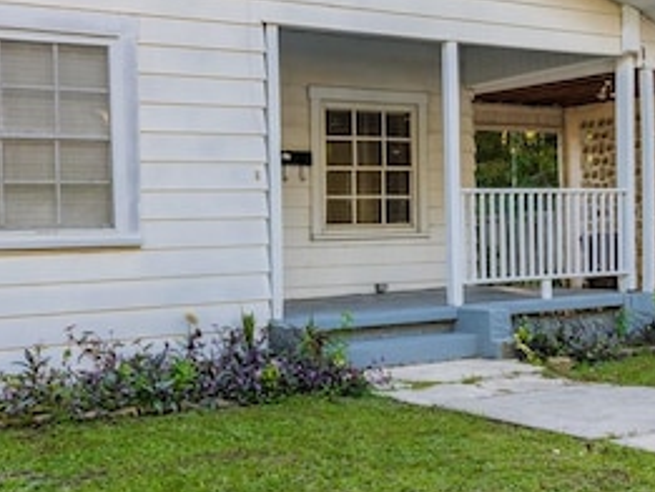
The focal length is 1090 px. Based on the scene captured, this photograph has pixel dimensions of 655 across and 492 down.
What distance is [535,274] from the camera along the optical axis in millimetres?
9429

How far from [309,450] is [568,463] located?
134 cm

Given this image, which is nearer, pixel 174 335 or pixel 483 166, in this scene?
pixel 174 335

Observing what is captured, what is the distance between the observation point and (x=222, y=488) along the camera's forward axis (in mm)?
4925

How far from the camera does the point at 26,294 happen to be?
7.13 metres

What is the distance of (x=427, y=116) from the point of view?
36.1ft

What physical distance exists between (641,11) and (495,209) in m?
2.39

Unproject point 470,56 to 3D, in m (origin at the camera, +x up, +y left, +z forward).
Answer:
(1.83, -1.39, 10.54)

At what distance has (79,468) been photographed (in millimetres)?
5440

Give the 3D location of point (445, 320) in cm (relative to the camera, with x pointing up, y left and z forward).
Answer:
(-61, -98, 899)

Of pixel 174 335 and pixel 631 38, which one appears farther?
pixel 631 38

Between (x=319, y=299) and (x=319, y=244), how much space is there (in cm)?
55

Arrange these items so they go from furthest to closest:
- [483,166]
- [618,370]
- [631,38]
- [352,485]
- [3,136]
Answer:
[483,166], [631,38], [618,370], [3,136], [352,485]

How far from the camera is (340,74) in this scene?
1049cm

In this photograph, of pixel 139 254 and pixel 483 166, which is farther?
pixel 483 166

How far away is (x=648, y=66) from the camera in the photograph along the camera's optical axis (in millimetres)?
10009

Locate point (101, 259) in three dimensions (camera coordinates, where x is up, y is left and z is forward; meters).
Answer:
(-0.09, 1.48, 7.37)

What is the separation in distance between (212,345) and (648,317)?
4177mm

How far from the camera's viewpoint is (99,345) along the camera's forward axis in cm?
728

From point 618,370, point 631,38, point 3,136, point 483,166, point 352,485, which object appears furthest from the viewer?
point 483,166

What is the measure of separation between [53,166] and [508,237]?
12.9ft

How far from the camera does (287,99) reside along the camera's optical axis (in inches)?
407

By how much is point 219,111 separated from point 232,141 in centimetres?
23
